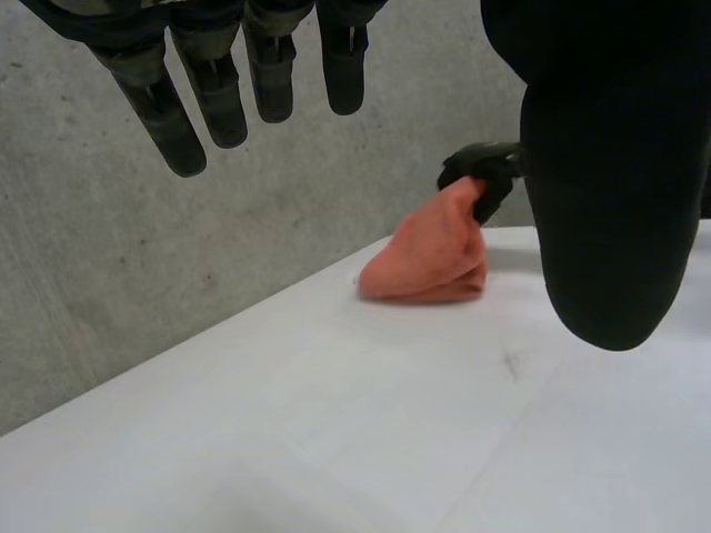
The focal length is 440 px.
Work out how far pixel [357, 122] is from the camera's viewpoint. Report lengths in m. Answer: about 0.941 m
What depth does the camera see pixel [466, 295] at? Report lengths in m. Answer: about 0.553 m
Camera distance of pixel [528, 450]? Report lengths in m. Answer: about 0.290 m
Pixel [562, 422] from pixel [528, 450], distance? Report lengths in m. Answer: about 0.036 m
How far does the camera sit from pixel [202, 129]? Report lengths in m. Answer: about 0.706 m
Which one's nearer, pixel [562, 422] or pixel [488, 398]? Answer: pixel [562, 422]
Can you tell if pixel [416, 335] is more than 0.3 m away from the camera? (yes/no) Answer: yes
